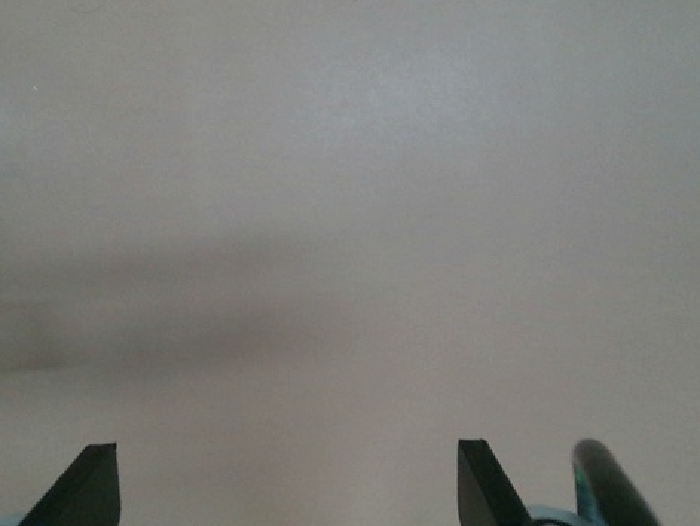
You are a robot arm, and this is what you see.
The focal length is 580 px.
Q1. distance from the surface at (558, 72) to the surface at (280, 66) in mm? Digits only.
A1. 289

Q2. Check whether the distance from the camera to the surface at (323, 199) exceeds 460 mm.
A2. Yes

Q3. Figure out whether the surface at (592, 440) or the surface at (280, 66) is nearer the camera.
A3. surface at (280, 66)

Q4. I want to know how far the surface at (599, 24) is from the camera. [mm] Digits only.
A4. 593

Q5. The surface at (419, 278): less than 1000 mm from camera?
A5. Yes

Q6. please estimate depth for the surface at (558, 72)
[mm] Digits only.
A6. 599

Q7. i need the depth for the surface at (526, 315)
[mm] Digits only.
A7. 645

